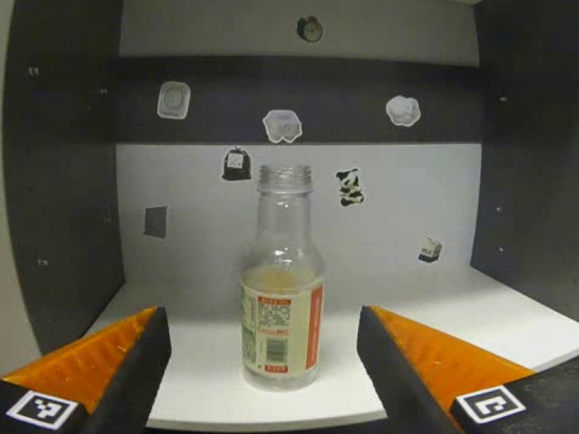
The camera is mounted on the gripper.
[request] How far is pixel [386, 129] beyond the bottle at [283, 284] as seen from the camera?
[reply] 20 centimetres.
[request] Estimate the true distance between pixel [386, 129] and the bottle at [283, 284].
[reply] Estimated: 29 centimetres.
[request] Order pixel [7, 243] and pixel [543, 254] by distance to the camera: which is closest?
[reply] The closer one is pixel [7, 243].
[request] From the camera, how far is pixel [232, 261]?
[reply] About 48 centimetres.
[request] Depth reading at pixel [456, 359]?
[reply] Maybe 11 centimetres.
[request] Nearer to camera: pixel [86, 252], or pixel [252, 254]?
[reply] Pixel [252, 254] is closer.
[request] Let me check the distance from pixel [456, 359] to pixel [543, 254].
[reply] Around 35 centimetres, point to point.
